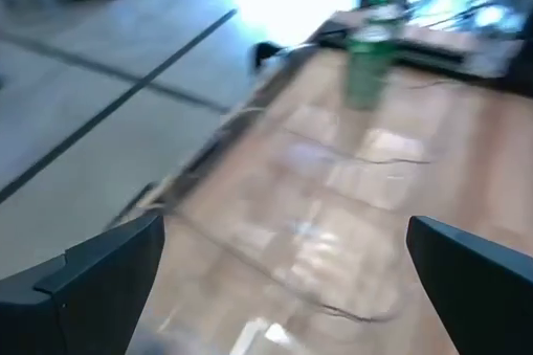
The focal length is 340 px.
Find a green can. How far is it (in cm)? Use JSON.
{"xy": [371, 44], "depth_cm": 48.5}
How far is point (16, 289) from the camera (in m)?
0.060
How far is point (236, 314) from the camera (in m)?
0.364
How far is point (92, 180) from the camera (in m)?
1.649
